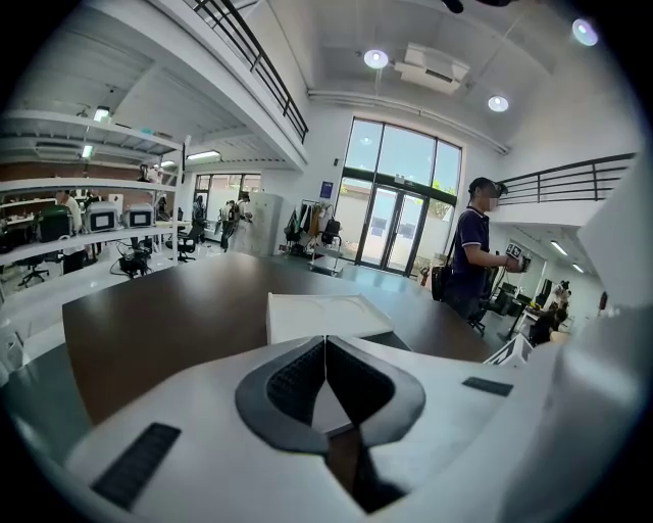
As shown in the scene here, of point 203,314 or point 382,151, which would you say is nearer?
point 203,314

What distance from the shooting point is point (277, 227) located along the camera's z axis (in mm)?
4355

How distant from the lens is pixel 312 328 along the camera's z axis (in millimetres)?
245

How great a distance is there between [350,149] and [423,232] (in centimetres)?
323.2

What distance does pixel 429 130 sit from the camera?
3.255 meters

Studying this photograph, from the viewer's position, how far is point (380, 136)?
3674mm

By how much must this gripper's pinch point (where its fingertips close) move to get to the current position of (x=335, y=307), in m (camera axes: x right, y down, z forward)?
(0.011, 0.051, 0.207)

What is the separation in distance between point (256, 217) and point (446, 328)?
14.730 feet

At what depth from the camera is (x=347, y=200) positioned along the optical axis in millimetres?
4229

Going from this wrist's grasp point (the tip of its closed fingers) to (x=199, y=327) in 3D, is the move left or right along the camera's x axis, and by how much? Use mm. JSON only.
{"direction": "left", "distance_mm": 276}

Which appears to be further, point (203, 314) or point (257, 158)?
point (257, 158)

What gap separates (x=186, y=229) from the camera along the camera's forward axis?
149.77 inches

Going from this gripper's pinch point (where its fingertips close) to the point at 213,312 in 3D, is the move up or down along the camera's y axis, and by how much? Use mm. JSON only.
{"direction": "down", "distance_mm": 76}

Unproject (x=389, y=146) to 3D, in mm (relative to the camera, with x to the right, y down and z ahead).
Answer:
(1821, -3257, 3705)

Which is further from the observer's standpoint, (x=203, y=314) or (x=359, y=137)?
(x=359, y=137)

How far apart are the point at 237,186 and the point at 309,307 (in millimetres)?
5714

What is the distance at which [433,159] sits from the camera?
3.581 m

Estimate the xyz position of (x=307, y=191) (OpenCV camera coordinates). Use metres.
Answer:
(-0.530, -1.899, 4.119)

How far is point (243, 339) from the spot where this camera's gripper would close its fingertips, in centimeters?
26.2

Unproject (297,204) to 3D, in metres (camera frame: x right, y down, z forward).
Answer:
(-0.809, -1.508, 4.124)

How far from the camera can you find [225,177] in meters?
4.435

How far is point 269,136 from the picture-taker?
216.6 centimetres

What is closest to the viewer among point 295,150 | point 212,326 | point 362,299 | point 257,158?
point 212,326

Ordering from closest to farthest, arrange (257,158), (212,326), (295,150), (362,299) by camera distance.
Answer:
(212,326)
(362,299)
(295,150)
(257,158)

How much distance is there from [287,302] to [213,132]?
12.962 ft

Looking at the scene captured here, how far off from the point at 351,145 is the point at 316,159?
1114 mm

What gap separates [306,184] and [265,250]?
2201 mm
